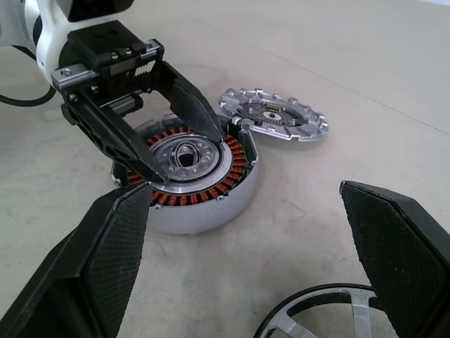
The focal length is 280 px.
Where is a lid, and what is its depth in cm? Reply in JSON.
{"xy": [271, 114], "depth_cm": 23.4}
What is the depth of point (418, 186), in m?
0.191
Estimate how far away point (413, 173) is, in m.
0.200
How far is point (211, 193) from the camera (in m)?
0.160
